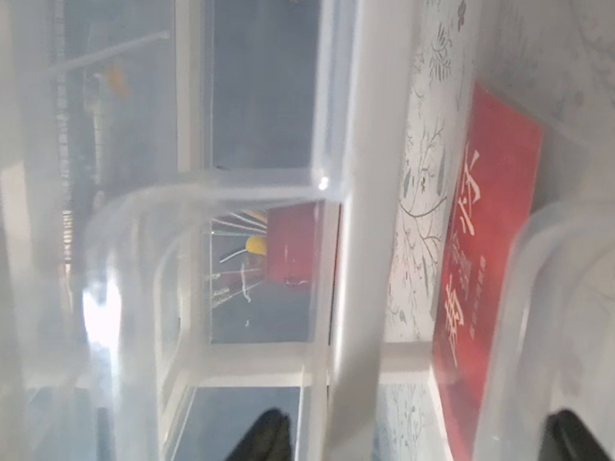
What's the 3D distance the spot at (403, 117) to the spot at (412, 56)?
In the real scene, the spot at (403, 117) and the spot at (412, 56) are separated by 0.008 m, point to point.
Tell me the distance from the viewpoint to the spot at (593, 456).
Along the camera's viewing axis, the spot at (593, 456) is 0.076 m out.
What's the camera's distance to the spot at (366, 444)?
The photo places the spot at (366, 444) at a depth of 0.090 m.
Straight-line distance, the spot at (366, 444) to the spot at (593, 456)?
A straight line from the spot at (366, 444) to the spot at (593, 456) would be 0.037 m long.
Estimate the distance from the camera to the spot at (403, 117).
From the lens, the spot at (403, 117) is about 0.071 m away.
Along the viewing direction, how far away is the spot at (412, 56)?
The spot at (412, 56) appears at a camera distance of 0.067 m.
